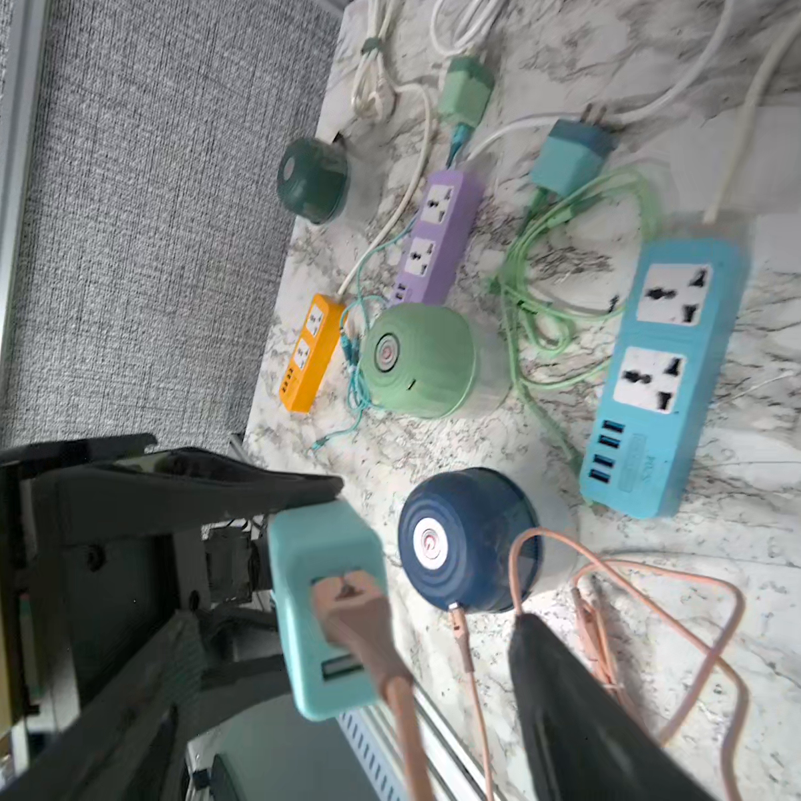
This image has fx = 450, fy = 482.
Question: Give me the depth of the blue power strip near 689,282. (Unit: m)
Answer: 0.266 m

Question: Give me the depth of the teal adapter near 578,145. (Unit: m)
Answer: 0.334 m

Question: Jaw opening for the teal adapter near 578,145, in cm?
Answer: 4.7 cm

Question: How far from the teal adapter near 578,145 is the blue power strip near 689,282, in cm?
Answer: 13.3 cm

